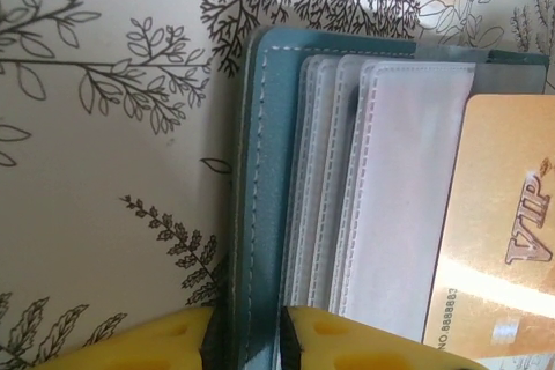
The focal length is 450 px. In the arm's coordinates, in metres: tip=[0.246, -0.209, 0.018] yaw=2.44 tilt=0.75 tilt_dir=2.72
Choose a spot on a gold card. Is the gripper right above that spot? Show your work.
Gold card: pixel (510, 217)
Going straight down, the gripper lands at: (251, 325)
Gap right in the image ≈ 0.081 m
Gap up in the image ≈ 0.007 m
Image right, in the arm's axes = (cos(yaw), sin(yaw)) = (cos(2.44), sin(2.44)) = (-0.764, 0.645)
Image up, in the arm's axes = (-sin(yaw), cos(yaw)) = (-0.645, -0.764)
Move = gap right × image right + gap up × image up = 0.081 × (-0.764, 0.645) + 0.007 × (-0.645, -0.764) = (-0.066, 0.047) m
New position = tip + move = (0.246, -0.209) + (-0.066, 0.047) = (0.180, -0.162) m
Length of the move = √((-0.066)² + 0.047²) = 0.081 m
Lined up (within 0.02 m)? 0.081 ≥ 0.02, so no
